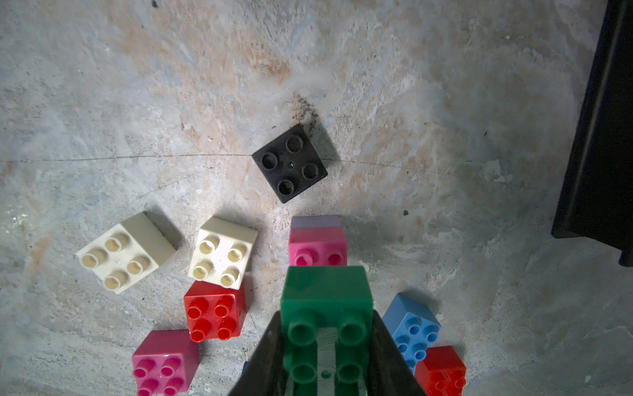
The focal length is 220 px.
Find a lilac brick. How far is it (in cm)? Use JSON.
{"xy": [316, 221], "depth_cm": 14.3}
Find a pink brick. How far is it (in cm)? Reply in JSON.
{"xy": [316, 246], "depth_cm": 11.9}
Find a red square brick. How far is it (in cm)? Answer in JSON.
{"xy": [214, 313], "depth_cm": 14.2}
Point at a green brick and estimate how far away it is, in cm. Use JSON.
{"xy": [324, 291], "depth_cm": 7.7}
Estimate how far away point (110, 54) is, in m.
0.117
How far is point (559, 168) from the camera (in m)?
0.164
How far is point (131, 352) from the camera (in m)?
0.164
